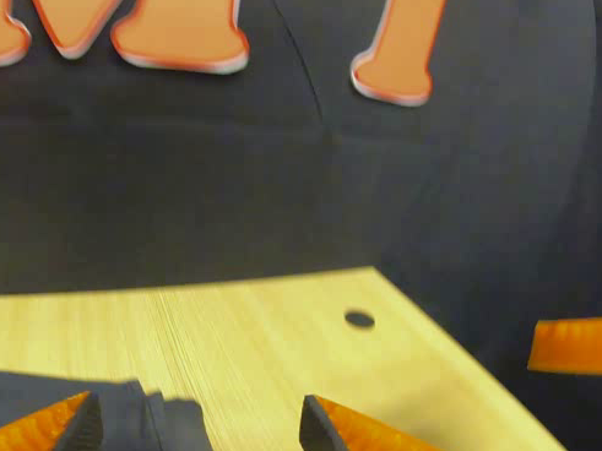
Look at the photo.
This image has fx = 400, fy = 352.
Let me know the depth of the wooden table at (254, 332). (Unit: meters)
Close to 0.581 meters.

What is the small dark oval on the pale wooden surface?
It looks like a round hole in the wooden surface.

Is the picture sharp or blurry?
Somewhat blurry.

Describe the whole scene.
A pale wooden tabletop sits in front of a black cloth-like backdrop, with parts of large orange letters with light edges showing at the top. Black and orange gripper parts show along the bottom edge, and there is a piece of something orange at the right edge.

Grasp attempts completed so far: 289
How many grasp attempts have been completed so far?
289 grasp attempts have been completed so far.

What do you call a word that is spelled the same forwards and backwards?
A word spelled the same forwards and backwards is called a palindrome.

